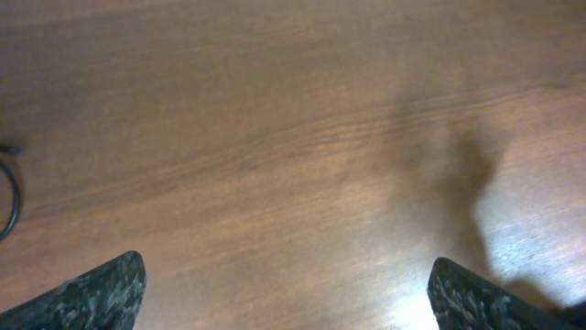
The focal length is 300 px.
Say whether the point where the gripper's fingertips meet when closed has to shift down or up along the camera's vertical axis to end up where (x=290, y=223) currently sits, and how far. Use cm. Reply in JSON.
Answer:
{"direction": "down", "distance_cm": 4.3}

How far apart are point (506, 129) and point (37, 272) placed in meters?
0.672

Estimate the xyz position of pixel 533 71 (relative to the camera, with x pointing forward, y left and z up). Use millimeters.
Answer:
(485, -395, 154)

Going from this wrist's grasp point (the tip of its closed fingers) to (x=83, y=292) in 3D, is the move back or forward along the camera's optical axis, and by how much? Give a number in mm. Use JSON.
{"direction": "back", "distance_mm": 29}

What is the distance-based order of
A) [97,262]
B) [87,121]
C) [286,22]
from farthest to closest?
[286,22] > [87,121] > [97,262]

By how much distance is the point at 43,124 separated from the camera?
38.4 centimetres

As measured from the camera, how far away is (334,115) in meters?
0.431

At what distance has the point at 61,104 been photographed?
391 millimetres

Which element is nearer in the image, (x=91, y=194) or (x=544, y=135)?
(x=91, y=194)

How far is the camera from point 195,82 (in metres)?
0.417

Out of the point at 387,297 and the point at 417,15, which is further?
the point at 417,15

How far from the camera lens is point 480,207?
0.430m

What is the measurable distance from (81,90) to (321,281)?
41.0 centimetres

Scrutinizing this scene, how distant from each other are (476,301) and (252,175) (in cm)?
34.3

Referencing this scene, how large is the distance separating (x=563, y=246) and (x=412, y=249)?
0.235 metres

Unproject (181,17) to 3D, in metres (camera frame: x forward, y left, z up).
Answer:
(0.434, 0.165, 0.217)

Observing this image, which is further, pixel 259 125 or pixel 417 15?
pixel 417 15

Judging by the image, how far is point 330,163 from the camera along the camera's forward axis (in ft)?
1.368

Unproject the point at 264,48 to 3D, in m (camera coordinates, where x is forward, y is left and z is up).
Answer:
(0.439, 0.044, 0.174)

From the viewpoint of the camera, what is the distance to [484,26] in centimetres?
49.1

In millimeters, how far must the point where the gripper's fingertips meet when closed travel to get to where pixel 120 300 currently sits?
49

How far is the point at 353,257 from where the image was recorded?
0.396 m

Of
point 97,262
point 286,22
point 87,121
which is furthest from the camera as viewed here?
point 286,22

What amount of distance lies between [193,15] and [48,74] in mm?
213

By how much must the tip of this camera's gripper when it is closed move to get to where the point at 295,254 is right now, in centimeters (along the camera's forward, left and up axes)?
(29.3, -0.3, -8.2)

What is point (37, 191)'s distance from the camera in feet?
1.207

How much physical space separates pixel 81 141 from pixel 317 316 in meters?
0.380
